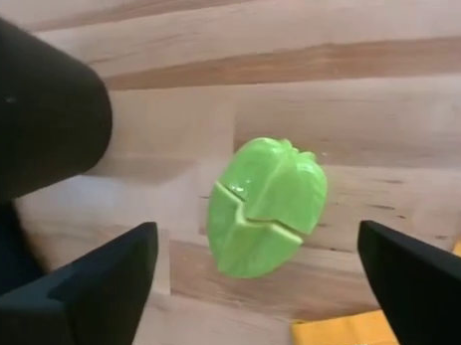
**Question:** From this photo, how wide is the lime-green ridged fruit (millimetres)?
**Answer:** About 47 millimetres.

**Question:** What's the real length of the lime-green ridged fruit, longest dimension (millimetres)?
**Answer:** About 73 millimetres.

